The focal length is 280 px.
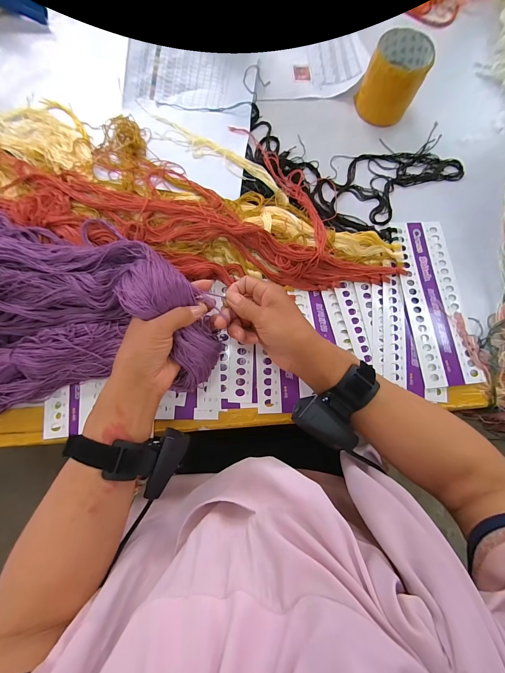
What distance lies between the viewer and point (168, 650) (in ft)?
0.536

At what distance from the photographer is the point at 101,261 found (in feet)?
1.150

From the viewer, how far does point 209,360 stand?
33.2 centimetres

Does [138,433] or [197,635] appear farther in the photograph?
[138,433]

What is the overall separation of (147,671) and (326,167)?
1.858 ft

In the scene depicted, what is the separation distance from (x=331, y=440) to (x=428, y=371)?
0.588ft

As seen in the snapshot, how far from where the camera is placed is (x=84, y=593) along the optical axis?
244mm

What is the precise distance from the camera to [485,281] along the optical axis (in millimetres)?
408

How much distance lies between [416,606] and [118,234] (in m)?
0.446

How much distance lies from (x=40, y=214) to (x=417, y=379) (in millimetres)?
546

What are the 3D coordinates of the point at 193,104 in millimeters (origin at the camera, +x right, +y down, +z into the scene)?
(-97, -381, 462)

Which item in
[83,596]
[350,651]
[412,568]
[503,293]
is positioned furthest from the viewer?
[503,293]

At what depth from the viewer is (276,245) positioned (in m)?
0.384

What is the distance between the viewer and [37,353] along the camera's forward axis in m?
0.334

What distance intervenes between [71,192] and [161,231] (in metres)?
0.142

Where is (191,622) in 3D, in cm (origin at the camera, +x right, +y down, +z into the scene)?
(-3.8, 18.0, 17.7)

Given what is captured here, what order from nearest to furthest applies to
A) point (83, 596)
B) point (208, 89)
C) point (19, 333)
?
1. point (83, 596)
2. point (19, 333)
3. point (208, 89)

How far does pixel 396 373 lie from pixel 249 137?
422 mm

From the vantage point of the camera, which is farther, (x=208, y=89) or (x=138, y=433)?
(x=208, y=89)

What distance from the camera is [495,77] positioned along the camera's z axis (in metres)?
0.502

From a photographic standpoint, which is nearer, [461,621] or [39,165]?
[461,621]

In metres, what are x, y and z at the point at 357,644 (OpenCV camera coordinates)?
(0.049, 0.144, 0.131)

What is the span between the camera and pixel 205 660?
15.9 cm
